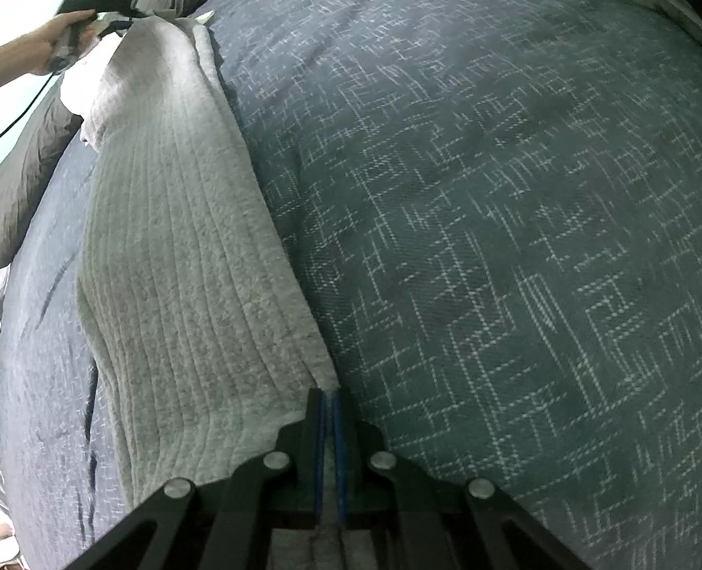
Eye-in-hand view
Taking depth into account, what's the distance between the surface at column 76, row 155 and the surface at column 361, row 42? [centimeters]
Answer: 72 cm
Tell me the distance from the camera to the surface at column 83, row 182. [centimeters]
Answer: 35 cm
Depth estimate for the surface at column 58, row 248, please. [centimeters]
Answer: 32 cm
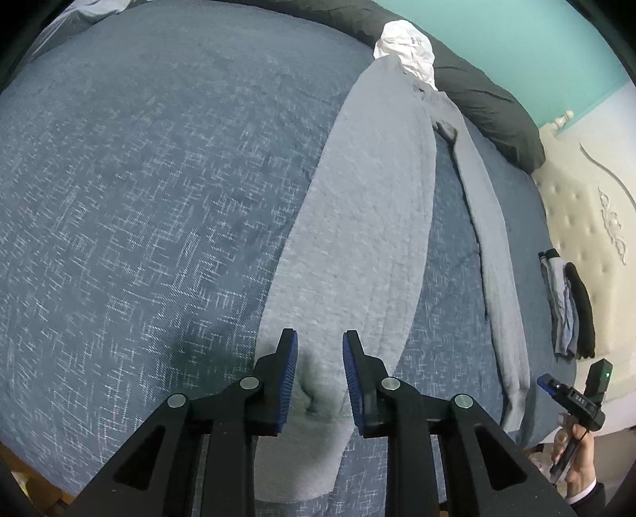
Taking depth into account, what's the distance between the surface at column 443, row 181 and the surface at column 153, row 317? [centimeters]
Answer: 44 cm
Tell me the distance from the camera to the surface at column 153, row 317. [centimeters]
Answer: 13 cm
Depth estimate for the surface at column 513, row 268, please. [centimeters]
Answer: 40 cm
